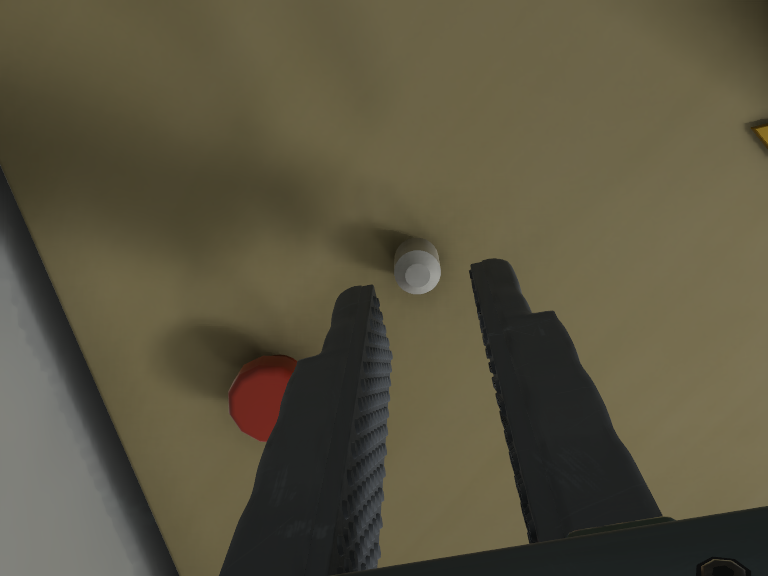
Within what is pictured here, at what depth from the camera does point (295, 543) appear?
101mm

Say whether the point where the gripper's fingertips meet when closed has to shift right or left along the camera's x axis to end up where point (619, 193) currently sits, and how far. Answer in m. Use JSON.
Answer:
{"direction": "right", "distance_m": 0.064}

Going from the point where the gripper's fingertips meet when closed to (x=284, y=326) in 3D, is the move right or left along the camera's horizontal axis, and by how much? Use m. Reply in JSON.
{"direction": "left", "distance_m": 0.049}

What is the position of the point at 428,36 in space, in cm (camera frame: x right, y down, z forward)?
(1.4, -7.7, 21.9)

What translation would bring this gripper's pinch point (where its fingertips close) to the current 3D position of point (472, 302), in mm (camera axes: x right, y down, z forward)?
(18, -2, 41)

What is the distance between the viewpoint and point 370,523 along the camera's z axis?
0.130 meters

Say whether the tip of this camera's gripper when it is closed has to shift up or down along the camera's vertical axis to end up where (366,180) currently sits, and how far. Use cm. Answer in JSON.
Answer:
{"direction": "up", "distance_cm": 4.2}

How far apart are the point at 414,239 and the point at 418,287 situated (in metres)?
0.019

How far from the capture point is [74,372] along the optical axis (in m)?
0.289

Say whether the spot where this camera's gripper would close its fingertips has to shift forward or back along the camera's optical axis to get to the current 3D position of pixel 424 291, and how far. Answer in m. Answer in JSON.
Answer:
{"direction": "forward", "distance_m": 0.024}

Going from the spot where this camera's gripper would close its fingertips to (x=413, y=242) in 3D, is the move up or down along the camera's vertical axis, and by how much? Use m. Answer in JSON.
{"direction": "up", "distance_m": 0.022}

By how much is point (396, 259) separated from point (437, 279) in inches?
0.59

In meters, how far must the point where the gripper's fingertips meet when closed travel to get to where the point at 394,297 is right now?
0.042

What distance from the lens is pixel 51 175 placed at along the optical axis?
237 millimetres

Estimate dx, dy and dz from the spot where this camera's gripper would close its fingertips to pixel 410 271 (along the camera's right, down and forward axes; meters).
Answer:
(-0.005, -0.012, 0.019)

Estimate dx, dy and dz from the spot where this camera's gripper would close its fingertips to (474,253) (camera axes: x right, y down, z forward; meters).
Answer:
(0.018, -0.018, 0.035)

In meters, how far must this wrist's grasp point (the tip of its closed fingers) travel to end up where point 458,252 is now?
0.041

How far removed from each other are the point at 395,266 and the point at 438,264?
0.014 metres

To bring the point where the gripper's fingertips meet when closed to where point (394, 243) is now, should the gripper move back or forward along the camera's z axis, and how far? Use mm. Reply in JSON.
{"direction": "forward", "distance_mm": 34}

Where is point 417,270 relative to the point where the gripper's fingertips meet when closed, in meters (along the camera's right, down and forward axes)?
(-0.003, -0.012, 0.019)
